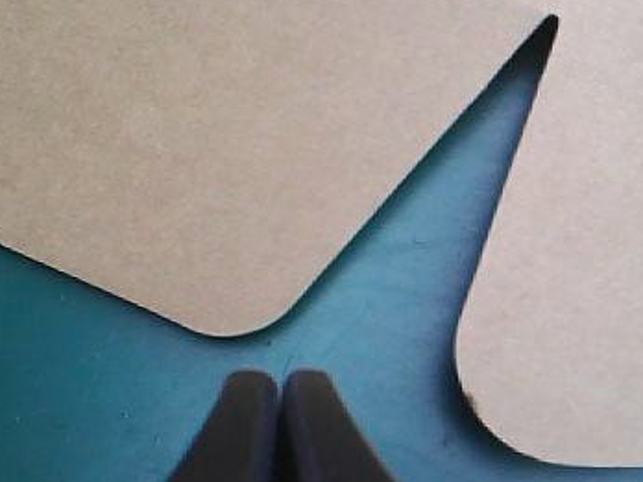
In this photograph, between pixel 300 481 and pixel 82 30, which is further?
pixel 82 30

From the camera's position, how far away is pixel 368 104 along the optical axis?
0.20 metres

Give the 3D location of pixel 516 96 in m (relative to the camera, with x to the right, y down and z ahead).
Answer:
(0.044, -0.033, 0.210)

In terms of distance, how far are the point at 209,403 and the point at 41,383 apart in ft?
0.12

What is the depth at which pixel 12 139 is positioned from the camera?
0.21 metres

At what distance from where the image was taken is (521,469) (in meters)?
0.19

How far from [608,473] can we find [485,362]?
32 millimetres

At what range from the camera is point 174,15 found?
0.21 meters

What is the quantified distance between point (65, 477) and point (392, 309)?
78mm

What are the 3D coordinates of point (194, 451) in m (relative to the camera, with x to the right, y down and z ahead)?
(-0.013, 0.022, 0.096)

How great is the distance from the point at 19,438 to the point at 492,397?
10.0cm

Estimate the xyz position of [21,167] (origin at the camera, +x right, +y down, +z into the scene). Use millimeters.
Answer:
(-70, -17, 207)

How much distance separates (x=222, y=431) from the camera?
100 mm

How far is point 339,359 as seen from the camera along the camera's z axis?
199 mm

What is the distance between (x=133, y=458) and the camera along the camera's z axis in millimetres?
194

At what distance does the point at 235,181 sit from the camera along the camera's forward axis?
203 mm

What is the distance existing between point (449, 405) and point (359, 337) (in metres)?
0.02

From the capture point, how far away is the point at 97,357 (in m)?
0.20

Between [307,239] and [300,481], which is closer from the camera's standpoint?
[300,481]

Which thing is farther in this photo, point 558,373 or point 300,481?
point 558,373
